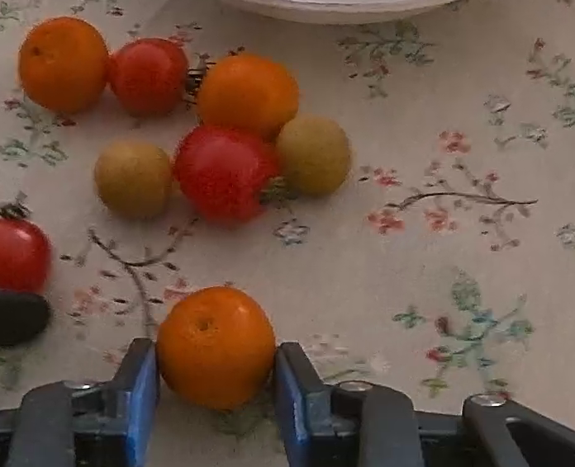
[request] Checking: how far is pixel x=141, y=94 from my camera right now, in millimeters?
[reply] Estimated at 213 mm.
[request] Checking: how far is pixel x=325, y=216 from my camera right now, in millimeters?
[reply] Estimated at 202 mm.
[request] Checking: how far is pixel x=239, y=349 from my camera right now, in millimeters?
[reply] Estimated at 137 mm.
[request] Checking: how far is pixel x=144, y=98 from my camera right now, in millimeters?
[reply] Estimated at 214 mm.
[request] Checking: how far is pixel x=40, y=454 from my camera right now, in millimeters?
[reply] Estimated at 73 mm.
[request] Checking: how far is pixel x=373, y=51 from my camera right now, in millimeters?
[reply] Estimated at 244 mm.
